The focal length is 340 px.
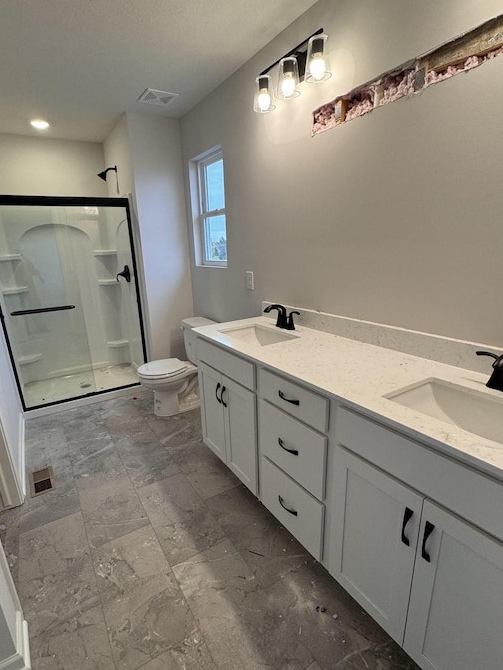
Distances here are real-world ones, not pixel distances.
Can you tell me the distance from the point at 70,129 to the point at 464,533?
3.86 metres

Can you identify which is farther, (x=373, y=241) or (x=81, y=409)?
(x=81, y=409)

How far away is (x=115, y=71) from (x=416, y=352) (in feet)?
7.82

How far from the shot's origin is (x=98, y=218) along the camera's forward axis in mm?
3276

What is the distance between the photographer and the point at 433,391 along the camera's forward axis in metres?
1.25

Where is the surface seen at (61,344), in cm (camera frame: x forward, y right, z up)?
(338, -198, -11)

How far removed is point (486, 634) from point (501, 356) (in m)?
0.75

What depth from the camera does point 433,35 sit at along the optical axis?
129 cm

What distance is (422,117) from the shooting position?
1.35 m

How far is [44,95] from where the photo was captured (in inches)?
91.5

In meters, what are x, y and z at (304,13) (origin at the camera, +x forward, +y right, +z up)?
(1.74, 0.25, 1.57)

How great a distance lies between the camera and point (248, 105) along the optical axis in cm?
217

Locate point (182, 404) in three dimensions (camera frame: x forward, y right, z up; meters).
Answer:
(2.83, -0.60, -0.60)

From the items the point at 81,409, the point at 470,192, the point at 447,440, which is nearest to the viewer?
the point at 447,440

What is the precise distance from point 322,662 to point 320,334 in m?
1.33

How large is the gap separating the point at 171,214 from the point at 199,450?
206 centimetres

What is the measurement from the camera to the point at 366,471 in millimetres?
1063

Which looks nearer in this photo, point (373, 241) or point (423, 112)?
point (423, 112)

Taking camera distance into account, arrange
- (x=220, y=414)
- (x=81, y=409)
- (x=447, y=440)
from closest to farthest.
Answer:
(x=447, y=440)
(x=220, y=414)
(x=81, y=409)

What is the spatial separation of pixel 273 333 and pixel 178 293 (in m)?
1.50

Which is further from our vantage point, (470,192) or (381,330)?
(381,330)

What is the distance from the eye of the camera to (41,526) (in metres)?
1.63

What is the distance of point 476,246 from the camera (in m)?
1.26
